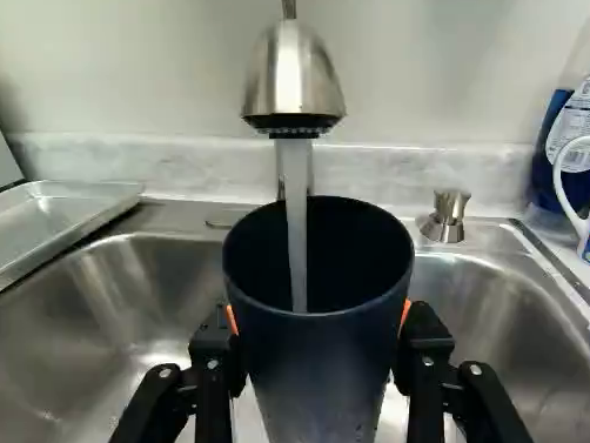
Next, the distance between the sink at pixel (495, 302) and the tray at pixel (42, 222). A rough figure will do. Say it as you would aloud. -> Sixty-one centimetres.
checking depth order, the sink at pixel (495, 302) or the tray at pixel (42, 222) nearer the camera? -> The sink.
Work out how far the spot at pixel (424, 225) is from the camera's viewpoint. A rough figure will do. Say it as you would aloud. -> Thirty-seven centimetres.
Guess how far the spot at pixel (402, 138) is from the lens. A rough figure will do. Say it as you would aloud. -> Forty-one centimetres.
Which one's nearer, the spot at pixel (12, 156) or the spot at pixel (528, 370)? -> The spot at pixel (528, 370).
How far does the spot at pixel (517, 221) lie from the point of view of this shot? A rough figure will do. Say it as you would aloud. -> Thirty-seven centimetres.
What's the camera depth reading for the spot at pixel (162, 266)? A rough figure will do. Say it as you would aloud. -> Forty centimetres.
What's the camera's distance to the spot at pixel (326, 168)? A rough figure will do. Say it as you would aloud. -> Forty-three centimetres.
